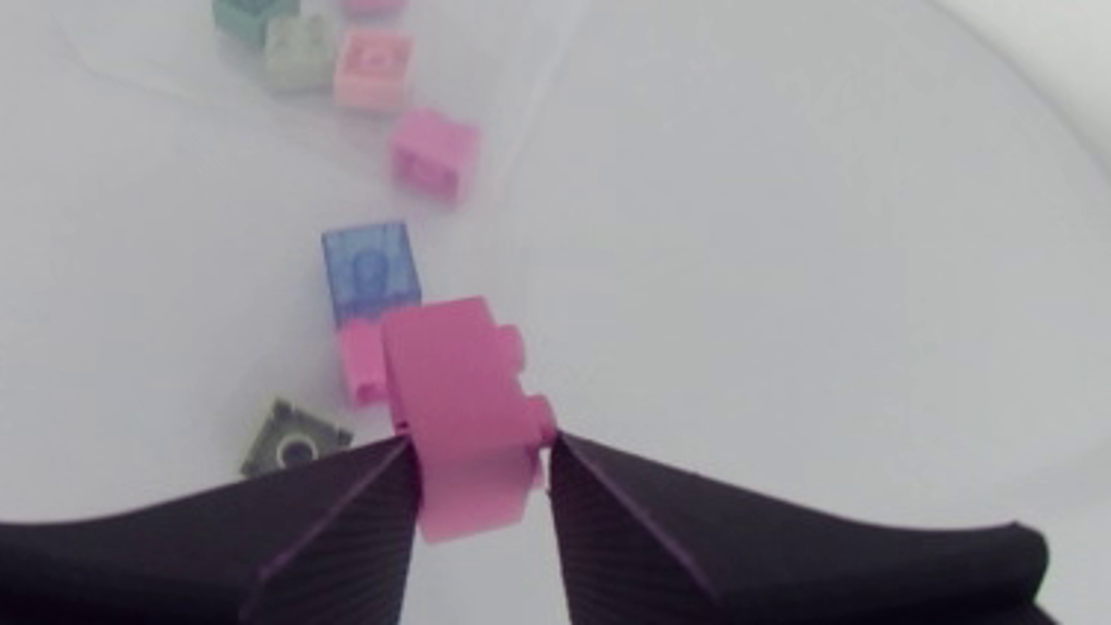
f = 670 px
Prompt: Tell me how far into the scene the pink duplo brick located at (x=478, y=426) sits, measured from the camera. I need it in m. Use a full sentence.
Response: The pink duplo brick located at (x=478, y=426) lies at roughly 0.101 metres from the camera.

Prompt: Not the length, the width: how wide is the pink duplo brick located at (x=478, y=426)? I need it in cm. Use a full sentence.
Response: Measured across, the pink duplo brick located at (x=478, y=426) comes to 2.2 centimetres.

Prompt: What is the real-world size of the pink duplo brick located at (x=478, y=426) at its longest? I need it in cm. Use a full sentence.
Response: Based on the photo, the length of the pink duplo brick located at (x=478, y=426) is estimated at 3.8 centimetres.

